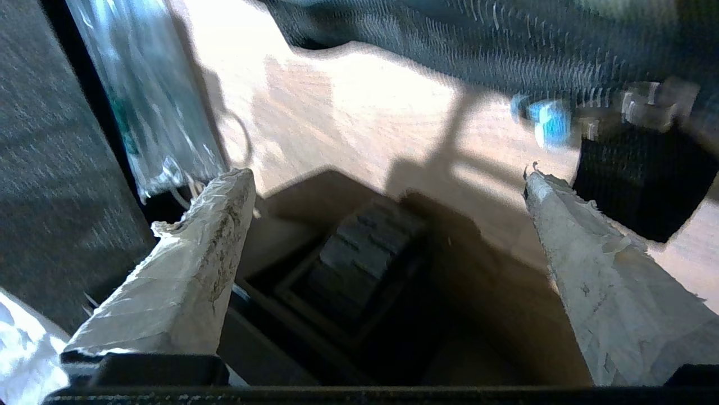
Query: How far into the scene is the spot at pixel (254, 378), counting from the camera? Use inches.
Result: 9.0in.
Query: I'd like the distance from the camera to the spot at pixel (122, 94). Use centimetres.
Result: 48.2cm.
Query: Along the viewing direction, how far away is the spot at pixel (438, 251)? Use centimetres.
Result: 37.9cm.
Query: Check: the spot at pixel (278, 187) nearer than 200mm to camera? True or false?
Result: False.
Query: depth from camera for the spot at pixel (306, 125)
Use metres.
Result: 0.404m.
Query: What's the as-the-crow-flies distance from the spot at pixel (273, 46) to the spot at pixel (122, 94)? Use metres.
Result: 0.255m.
